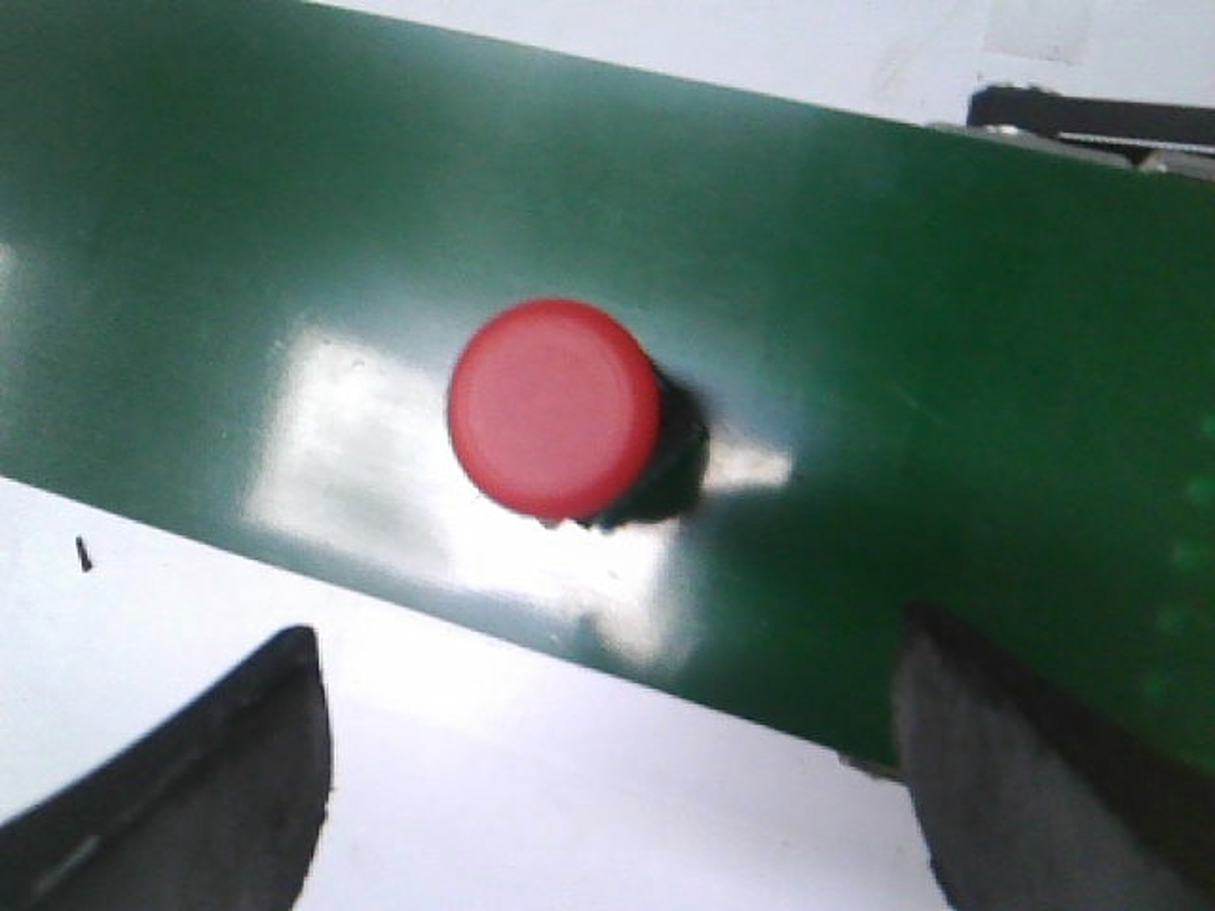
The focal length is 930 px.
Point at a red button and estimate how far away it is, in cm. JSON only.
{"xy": [555, 388], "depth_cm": 14.3}
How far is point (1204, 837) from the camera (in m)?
0.07
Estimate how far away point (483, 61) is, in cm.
25.0
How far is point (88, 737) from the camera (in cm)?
32.8
